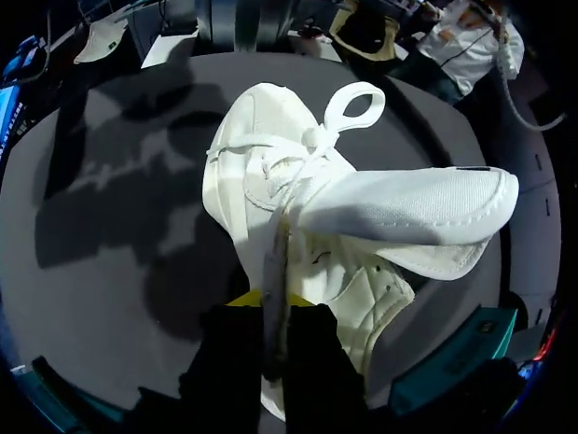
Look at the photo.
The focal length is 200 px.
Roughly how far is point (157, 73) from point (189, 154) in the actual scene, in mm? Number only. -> 206
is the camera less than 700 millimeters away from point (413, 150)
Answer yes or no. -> yes
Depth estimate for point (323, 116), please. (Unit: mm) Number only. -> 262
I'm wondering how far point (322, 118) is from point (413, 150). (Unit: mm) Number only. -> 189
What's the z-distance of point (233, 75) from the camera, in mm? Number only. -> 244
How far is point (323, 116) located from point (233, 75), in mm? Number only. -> 157
